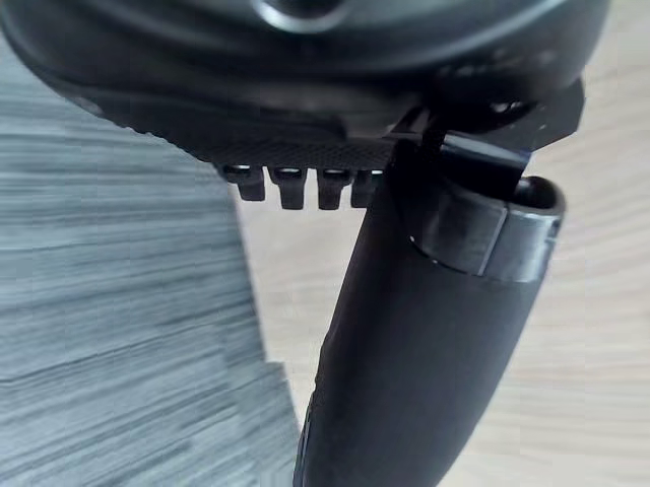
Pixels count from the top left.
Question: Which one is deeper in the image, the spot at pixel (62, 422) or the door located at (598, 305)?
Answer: The spot at pixel (62, 422).

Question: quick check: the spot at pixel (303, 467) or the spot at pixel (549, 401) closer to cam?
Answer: I'd say the spot at pixel (303, 467).

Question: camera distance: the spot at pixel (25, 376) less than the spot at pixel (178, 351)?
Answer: yep

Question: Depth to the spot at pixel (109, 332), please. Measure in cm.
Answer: Its depth is about 52.0 cm.

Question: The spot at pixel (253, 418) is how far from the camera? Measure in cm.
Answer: 63.3 cm or so.

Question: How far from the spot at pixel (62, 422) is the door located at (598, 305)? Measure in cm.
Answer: Straight line: 69.7 cm.

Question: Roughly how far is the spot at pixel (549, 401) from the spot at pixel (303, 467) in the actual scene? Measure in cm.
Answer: My estimate is 28.3 cm.

